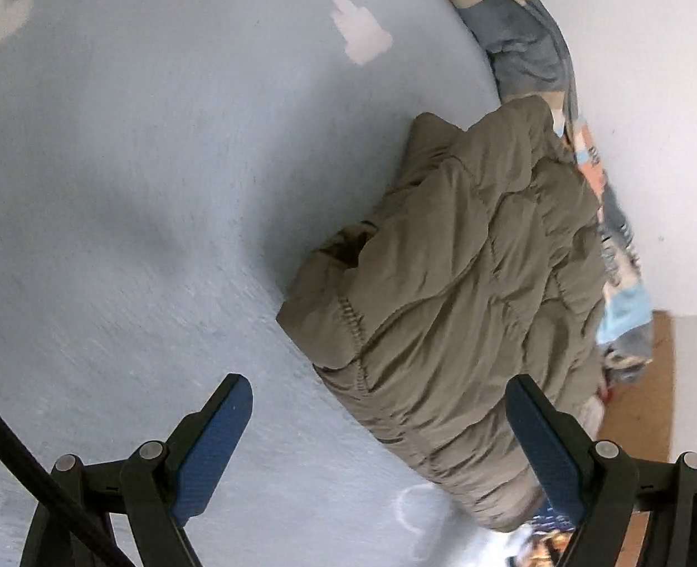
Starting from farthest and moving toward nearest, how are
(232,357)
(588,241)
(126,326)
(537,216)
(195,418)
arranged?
(588,241), (537,216), (232,357), (126,326), (195,418)

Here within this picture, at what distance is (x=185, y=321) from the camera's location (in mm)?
152

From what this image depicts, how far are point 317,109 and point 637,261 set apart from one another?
93.7cm

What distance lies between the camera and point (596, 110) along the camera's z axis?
735 mm

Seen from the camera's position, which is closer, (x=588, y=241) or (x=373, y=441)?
(x=373, y=441)

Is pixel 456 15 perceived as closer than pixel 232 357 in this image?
No

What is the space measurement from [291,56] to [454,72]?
0.282 meters

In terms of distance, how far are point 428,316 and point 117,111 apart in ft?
0.615

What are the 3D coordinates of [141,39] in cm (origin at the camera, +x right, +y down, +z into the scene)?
(-11.2, -12.5, 12.1)

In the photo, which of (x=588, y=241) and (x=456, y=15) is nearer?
(x=588, y=241)

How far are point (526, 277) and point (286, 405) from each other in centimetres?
18.3

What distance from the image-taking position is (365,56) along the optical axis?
0.802 ft

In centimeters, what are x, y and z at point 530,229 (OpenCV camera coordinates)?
(13.1, -3.9, 22.3)

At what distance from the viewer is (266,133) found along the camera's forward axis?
0.183 meters

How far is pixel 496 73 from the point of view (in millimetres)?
489

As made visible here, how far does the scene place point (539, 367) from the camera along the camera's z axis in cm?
24.8

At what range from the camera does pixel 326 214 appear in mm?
217

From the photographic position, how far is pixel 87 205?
0.381 feet

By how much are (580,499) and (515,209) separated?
0.196 metres

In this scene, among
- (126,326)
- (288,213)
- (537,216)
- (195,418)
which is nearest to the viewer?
(195,418)

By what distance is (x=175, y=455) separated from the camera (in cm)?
6.9

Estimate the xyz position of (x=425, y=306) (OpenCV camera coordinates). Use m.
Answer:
(0.039, 0.012, 0.171)

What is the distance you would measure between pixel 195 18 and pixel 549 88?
53.7cm
